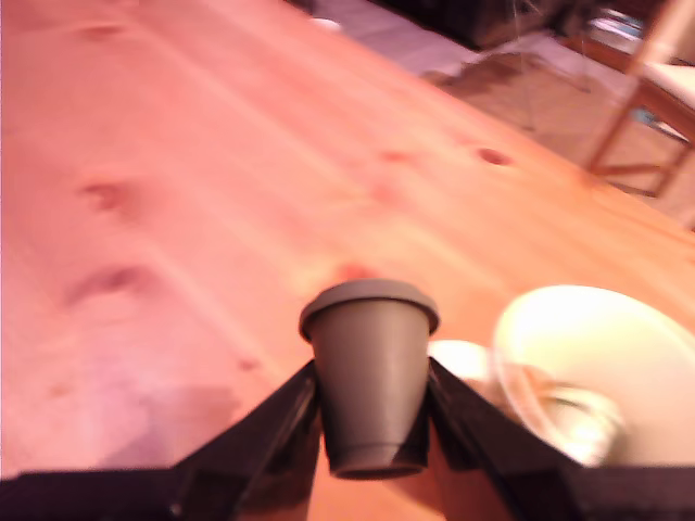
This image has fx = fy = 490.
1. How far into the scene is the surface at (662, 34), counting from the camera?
It's roughly 2.383 m from the lens.
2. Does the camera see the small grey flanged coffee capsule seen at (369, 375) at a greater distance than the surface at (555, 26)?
No
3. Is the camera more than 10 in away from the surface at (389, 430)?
No
